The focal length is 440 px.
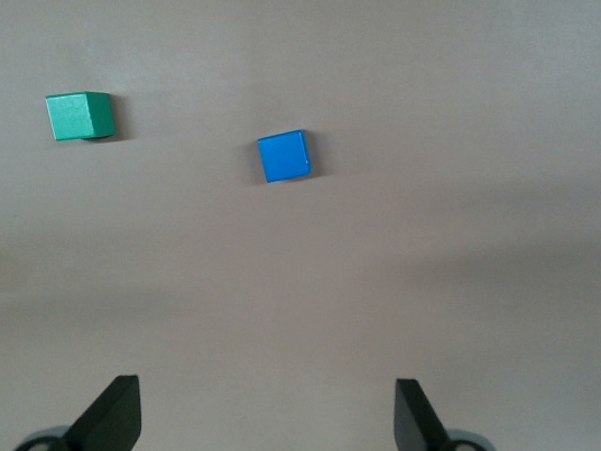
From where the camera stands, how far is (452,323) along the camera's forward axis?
1.873ft

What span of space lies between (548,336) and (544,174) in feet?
0.71

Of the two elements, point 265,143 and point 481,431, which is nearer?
point 265,143

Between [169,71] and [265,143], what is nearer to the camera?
[265,143]

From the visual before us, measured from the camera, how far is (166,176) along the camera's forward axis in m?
0.55

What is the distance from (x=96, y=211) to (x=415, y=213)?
40.8 cm

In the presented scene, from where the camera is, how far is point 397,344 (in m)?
0.58

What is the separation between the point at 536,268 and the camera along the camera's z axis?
0.55 metres

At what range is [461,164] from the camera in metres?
0.52

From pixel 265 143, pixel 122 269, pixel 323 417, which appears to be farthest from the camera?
pixel 323 417

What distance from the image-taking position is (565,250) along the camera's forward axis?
0.54 meters

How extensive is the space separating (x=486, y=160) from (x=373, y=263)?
18.3cm

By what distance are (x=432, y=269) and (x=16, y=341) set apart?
59.3cm

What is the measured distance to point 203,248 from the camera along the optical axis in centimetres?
56.6

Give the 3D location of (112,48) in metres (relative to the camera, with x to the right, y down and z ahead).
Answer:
(-0.222, -0.208, 0.510)

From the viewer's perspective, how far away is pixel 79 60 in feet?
1.69

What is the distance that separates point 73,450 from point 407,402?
94 millimetres

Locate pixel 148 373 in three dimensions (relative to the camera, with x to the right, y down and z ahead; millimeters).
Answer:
(-219, 212, 619)

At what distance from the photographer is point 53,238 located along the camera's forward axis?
57.5 cm

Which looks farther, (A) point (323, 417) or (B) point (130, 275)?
(A) point (323, 417)

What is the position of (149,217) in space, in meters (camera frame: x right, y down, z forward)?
(-0.195, -0.011, 0.560)

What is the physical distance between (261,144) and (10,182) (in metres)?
0.34

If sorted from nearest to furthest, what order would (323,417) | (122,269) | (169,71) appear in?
1. (169,71)
2. (122,269)
3. (323,417)
